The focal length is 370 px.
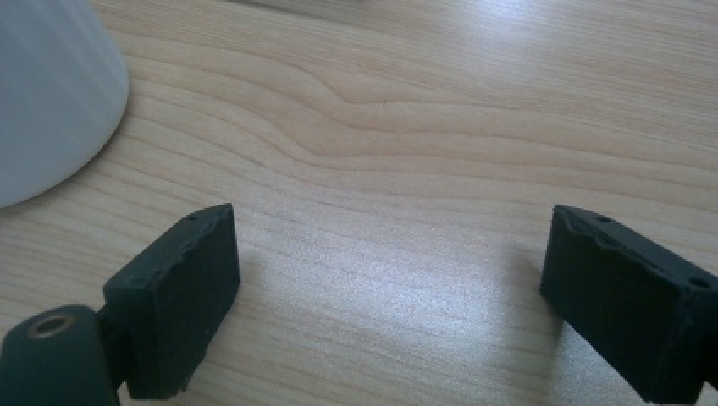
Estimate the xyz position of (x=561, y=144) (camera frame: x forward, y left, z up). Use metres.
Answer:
(0.125, -0.069, 0.020)

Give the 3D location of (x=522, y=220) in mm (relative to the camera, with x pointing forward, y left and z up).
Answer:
(111, -50, -6)

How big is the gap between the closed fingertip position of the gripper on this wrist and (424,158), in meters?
0.027

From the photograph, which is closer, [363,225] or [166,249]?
[166,249]

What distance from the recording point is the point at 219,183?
4.61 inches

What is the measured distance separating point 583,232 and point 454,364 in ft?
0.147

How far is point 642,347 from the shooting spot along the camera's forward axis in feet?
0.206

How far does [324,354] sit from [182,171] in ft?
0.241

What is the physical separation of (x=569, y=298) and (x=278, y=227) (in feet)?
0.253

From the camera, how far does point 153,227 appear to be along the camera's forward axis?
0.110 metres

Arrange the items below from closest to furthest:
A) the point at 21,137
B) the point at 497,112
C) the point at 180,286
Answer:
the point at 180,286, the point at 21,137, the point at 497,112

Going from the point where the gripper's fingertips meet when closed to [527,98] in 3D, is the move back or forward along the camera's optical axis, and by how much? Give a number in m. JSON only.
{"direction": "forward", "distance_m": 0.022}

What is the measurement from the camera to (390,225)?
0.110 m

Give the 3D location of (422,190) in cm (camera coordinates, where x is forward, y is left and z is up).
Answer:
(11.6, -2.0, 0.4)

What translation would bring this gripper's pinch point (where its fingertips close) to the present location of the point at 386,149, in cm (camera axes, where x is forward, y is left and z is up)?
(1.1, -0.1, 2.4)

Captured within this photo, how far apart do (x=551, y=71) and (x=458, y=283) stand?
0.309 feet

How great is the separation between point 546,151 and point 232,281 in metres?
0.106

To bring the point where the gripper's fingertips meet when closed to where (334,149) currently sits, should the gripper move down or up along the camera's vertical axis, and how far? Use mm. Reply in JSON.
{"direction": "up", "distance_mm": 24}

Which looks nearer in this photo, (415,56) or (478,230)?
(478,230)

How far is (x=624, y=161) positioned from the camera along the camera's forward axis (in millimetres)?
122

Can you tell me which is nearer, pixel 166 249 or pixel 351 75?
pixel 166 249

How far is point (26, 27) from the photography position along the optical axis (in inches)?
3.46

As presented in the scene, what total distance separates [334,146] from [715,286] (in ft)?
0.321

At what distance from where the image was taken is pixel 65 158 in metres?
0.108

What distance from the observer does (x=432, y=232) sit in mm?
109

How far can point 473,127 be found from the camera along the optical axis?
12.8cm

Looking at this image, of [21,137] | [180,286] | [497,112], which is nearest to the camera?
[180,286]
